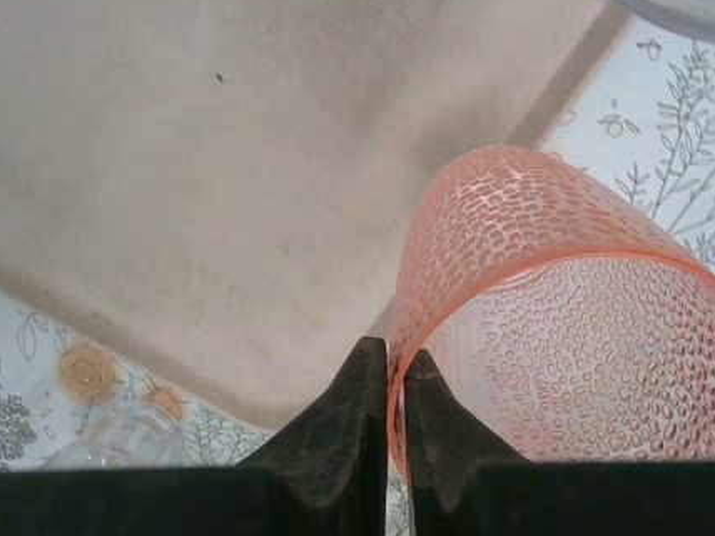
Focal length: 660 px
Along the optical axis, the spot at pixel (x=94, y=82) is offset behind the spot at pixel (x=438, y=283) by 124 millimeters.
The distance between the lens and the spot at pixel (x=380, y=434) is 107 millimeters.
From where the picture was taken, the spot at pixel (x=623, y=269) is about 171 millimeters away.
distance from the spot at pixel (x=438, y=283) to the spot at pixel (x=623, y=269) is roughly 68 millimeters
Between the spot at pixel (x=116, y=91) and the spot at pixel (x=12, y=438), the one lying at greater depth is the spot at pixel (x=12, y=438).
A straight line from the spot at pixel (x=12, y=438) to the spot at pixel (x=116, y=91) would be 195 millimeters long.
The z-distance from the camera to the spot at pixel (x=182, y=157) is 264 millimeters.
